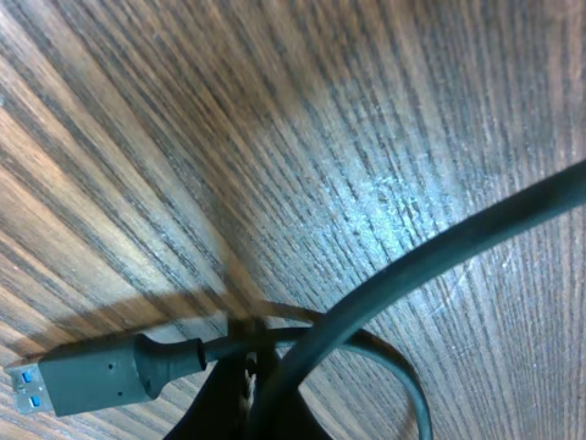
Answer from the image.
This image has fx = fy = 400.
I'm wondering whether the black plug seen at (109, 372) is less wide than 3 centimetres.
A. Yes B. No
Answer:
A. Yes
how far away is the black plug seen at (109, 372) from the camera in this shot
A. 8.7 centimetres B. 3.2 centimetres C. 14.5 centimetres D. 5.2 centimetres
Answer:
A. 8.7 centimetres
